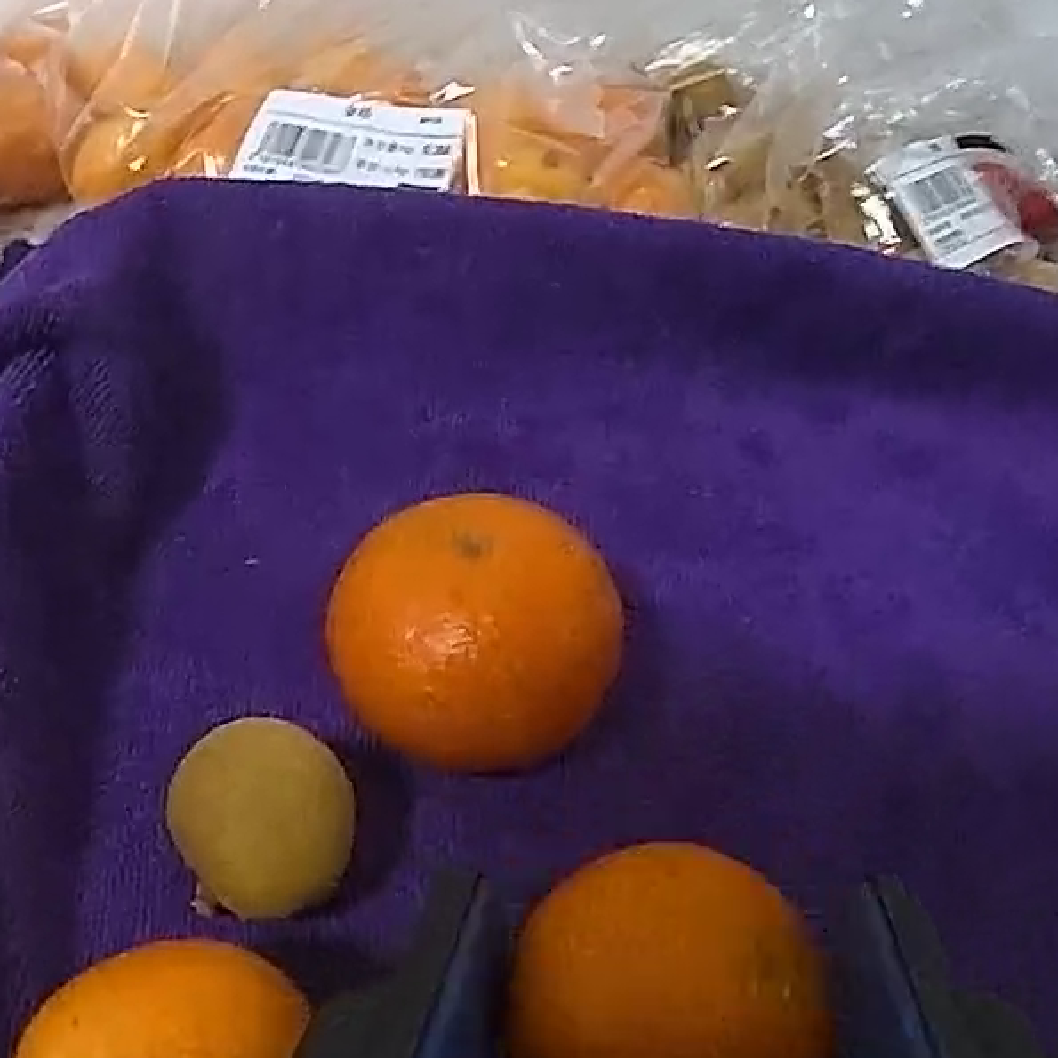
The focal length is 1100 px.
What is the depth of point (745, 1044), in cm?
10.1
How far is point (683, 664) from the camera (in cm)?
18.0
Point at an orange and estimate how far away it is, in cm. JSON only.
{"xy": [673, 1003], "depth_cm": 10.2}
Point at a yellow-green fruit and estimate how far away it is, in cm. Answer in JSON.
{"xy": [258, 813], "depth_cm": 12.5}
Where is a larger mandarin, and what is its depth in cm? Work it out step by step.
Location: (475, 630)
Edges: (324, 633), (625, 633)
Apparent size = 625 - 324 = 301 px
Physical size ≈ 4.2 cm
Depth = focal length * physical size / apparent size = 1100 * 4.2 / 301 = 15.3 cm
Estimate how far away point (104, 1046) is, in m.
0.093
